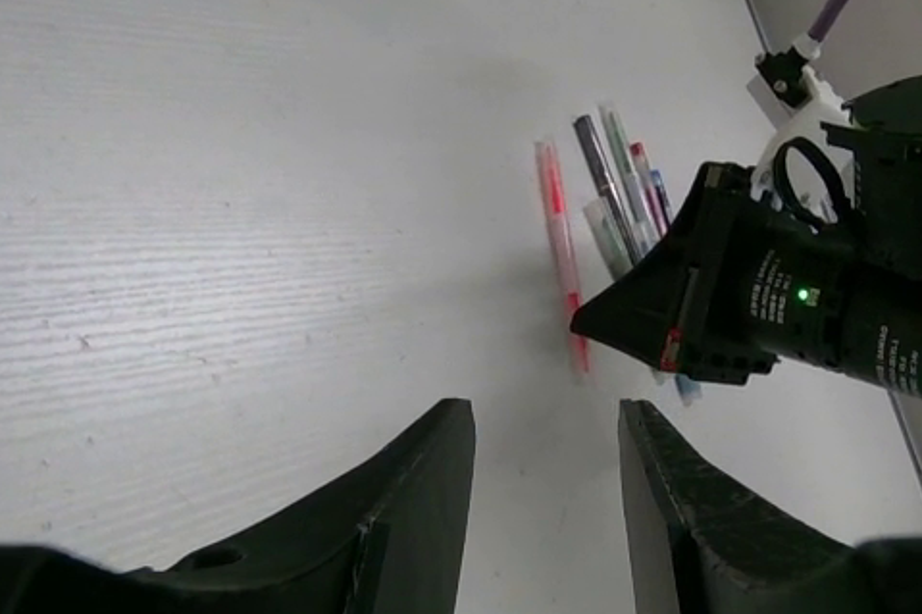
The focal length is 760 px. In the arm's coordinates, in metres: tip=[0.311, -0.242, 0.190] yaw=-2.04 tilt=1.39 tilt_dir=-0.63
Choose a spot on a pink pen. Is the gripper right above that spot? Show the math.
Pink pen: pixel (549, 160)
Going straight down, the gripper lands at: (224, 535)
Offset right in the picture ≈ 0.145 m
Offset up in the picture ≈ 0.237 m
Picture right, in the arm's axes = (cos(yaw), sin(yaw)) = (cos(-2.04), sin(-2.04)) = (-0.452, -0.892)
Picture up, in the arm's axes = (-sin(yaw), cos(yaw)) = (0.892, -0.452)
Move = offset right × picture right + offset up × picture up = 0.145 × (-0.452, -0.892) + 0.237 × (0.892, -0.452) = (0.146, -0.236) m
Goal = tip + move = (0.311, -0.242) + (0.146, -0.236) = (0.457, -0.478) m
Length of the move = √(0.146² + (-0.236)²) = 0.278 m
Lined up (within 0.02 m)? 0.278 ≥ 0.02, so no
